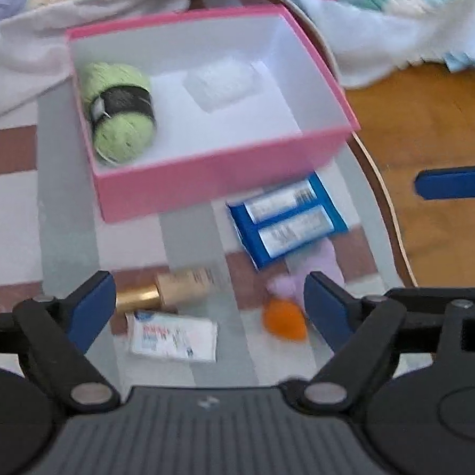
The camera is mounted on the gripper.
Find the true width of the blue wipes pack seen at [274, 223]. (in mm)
72 millimetres

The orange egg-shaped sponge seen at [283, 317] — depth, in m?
0.360 metres

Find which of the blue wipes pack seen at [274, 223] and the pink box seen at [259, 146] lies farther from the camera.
The blue wipes pack

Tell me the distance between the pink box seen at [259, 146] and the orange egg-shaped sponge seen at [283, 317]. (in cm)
16.4 centimetres

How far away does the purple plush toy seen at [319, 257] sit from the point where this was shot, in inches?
16.6 inches

